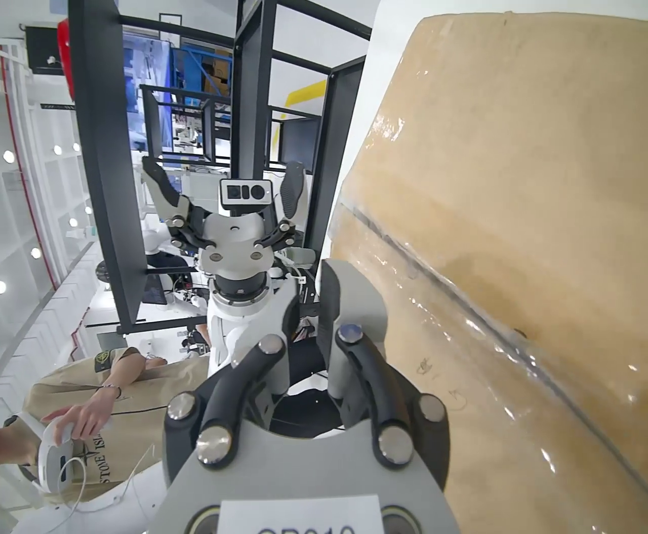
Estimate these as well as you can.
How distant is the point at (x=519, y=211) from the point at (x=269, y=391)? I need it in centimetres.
Roughly 12.9 centimetres.
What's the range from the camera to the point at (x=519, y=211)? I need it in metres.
Roughly 0.107 metres.
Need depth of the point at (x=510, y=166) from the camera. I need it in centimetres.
Roughly 10.8 centimetres.
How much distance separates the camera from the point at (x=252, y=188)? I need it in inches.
Roughly 12.1 inches.
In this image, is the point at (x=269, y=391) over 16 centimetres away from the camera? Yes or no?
No.
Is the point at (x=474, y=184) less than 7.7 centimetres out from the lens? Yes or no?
No.
